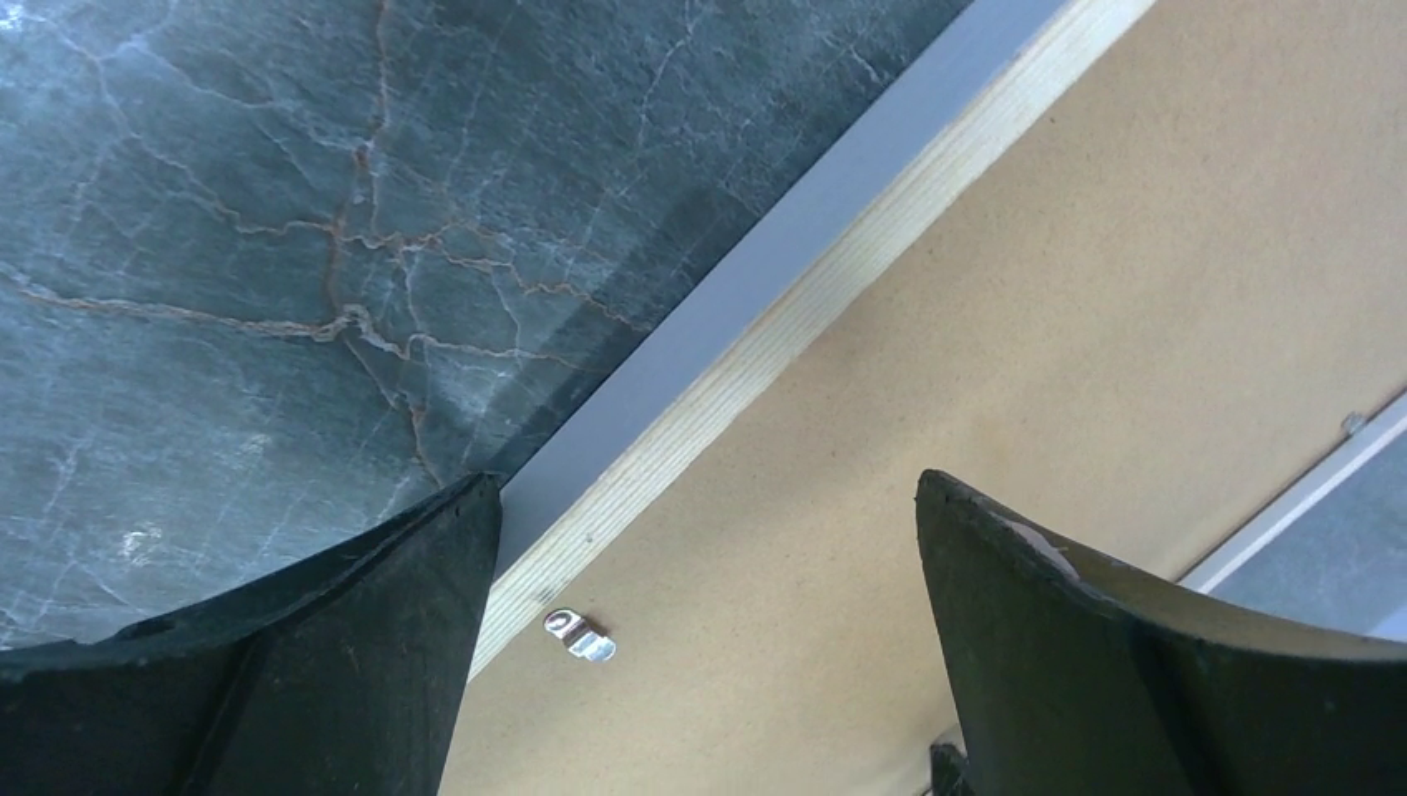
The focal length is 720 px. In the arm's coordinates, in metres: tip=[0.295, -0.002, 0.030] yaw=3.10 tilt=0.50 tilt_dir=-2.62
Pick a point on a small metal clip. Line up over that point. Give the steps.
Small metal clip: at (588, 642)
Going straight down, the gripper lands at: (692, 470)
Offset right in the picture ~ -0.027 m
Offset up in the picture ~ -0.055 m
Picture right, in the arm's axes = (cos(yaw), sin(yaw)) = (cos(3.10), sin(3.10)) = (-0.999, 0.042)
Picture up, in the arm's axes = (-sin(yaw), cos(yaw)) = (-0.042, -0.999)
Move = offset right * picture right + offset up * picture up = -0.027 * (-0.999, 0.042) + (-0.055) * (-0.042, -0.999) = (0.029, 0.054) m
New position = tip + move = (0.295, -0.002) + (0.029, 0.054) = (0.324, 0.052) m
Distance to move = sqrt(0.029**2 + 0.054**2) = 0.061 m
Lined up before moving (within 0.02 m)? 0.061 >= 0.02, so no
